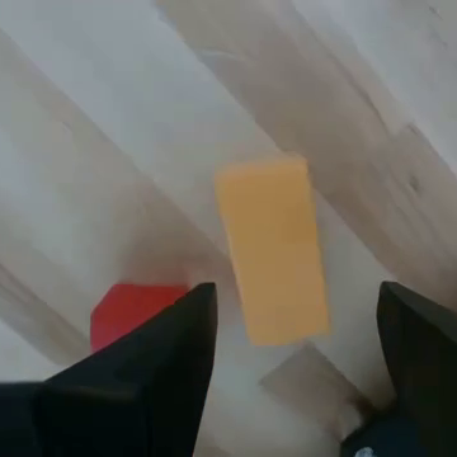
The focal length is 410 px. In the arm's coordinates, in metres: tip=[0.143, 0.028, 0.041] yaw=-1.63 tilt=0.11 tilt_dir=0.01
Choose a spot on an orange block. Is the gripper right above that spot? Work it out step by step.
Orange block: at (264, 188)
Spot straight below the gripper: (290, 264)
Error right in the picture ~ -0.009 m
Error up in the picture ~ 0.026 m
Picture right, in the arm's axes = (cos(yaw), sin(yaw)) = (cos(-1.63), sin(-1.63)) = (-0.059, -0.998)
Picture up, in the arm's axes = (-sin(yaw), cos(yaw)) = (0.998, -0.059)
Move = error right * picture right + error up * picture up = -0.009 * (-0.059, -0.998) + 0.026 * (0.998, -0.059) = (0.026, 0.007) m
Target = tip + move = (0.143, 0.028) + (0.026, 0.007) = (0.169, 0.035) m
Distance to move = sqrt(0.026**2 + 0.007**2) = 0.027 m
Lined up (within 0.02 m)? 0.027 >= 0.02, so no
